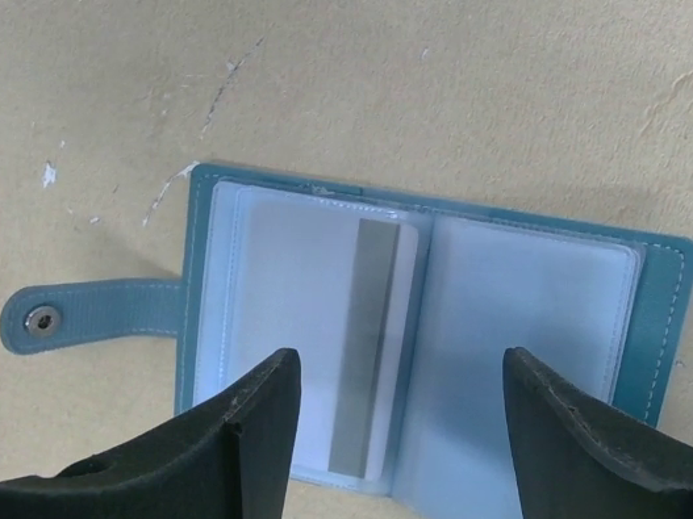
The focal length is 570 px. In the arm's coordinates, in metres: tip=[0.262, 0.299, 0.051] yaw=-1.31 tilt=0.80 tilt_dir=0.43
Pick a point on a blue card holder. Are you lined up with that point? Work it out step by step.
Blue card holder: at (389, 281)
Going straight down, the gripper lands at: (418, 338)
Offset right in the picture ≈ -0.007 m
Offset up in the picture ≈ 0.019 m
Picture right, in the arm's axes = (cos(yaw), sin(yaw)) = (cos(-1.31), sin(-1.31)) = (0.258, -0.966)
Picture up, in the arm's axes = (-sin(yaw), cos(yaw)) = (0.966, 0.258)
Move = offset right × picture right + offset up × picture up = -0.007 × (0.258, -0.966) + 0.019 × (0.966, 0.258) = (0.017, 0.012) m
Goal = tip + move = (0.262, 0.299) + (0.017, 0.012) = (0.279, 0.311) m
Distance to move = √(0.017² + 0.012²) = 0.021 m
Lined up (within 0.02 m)? 0.021 ≥ 0.02, so no
